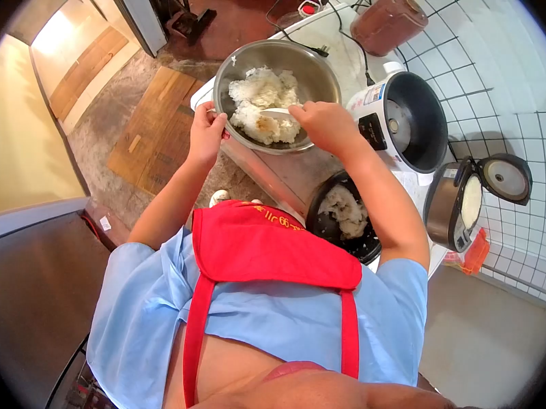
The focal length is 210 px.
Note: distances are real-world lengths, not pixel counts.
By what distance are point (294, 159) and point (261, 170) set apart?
85 mm

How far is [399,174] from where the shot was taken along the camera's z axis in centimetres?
55.8

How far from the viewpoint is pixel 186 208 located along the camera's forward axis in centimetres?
33.4

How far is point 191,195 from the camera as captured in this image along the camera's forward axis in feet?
1.12

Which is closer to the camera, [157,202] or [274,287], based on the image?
[274,287]

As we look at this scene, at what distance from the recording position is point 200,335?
0.15 m

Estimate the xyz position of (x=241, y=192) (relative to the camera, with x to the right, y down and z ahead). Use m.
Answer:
(-0.199, -0.077, 1.303)

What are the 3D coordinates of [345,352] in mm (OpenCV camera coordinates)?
(71, 145, 159)

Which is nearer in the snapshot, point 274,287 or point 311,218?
point 274,287

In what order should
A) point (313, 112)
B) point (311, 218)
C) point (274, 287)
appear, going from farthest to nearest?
point (311, 218), point (313, 112), point (274, 287)

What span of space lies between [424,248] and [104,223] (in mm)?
1600

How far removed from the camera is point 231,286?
0.675 ft

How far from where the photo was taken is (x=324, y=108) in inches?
12.03

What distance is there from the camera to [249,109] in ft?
1.36

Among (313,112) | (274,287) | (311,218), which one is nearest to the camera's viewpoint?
(274,287)

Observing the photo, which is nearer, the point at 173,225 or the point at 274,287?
the point at 274,287

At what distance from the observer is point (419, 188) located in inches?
23.04

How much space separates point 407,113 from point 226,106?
0.47 m

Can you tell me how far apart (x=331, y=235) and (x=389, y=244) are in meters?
0.27

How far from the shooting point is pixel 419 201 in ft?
1.93

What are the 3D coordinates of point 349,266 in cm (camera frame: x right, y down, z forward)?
(10.1, 8.1, 25.4)

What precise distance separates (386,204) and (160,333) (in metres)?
0.33

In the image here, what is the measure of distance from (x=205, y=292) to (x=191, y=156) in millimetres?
240
